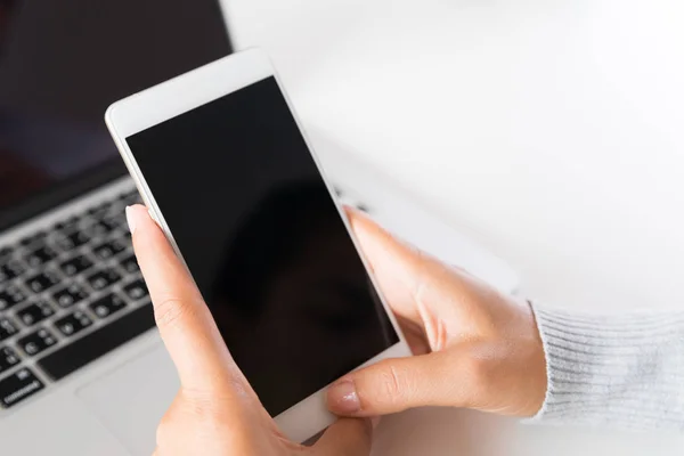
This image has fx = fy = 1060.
Query: Is the surface at (6, 229) nearer to the point the photo was taken from than the surface at (330, 291)?
(1) Yes
(2) No
Result: 2
Query: Tell me which of the surface at (611, 83) and the white smartphone is more distant from the lens.
(1) the white smartphone
(2) the surface at (611, 83)
Result: 2
Query: If I drew a straight line from the laptop key at (97, 343) to the white smartphone at (257, 231), how long would it be?
(1) 6.6 cm
(2) 10.7 cm
(3) 2.5 cm
(4) 4.0 cm
Result: 2
Query: Estimate how far from the lens the laptop key at (97, 343) is.
(1) 22.8 cm
(2) 5.0 cm
(3) 10.7 cm
(4) 48.4 cm
Result: 4
Query: Measure the surface at (6, 229) to the surface at (330, 291), straight line.
(1) 10.6 cm
(2) 19.8 cm
(3) 5.6 cm
(4) 3.0 cm
Result: 2
Query: Estimate the camera's range to the surface at (168, 314).
(1) 39.4 cm
(2) 75.4 cm
Result: 1
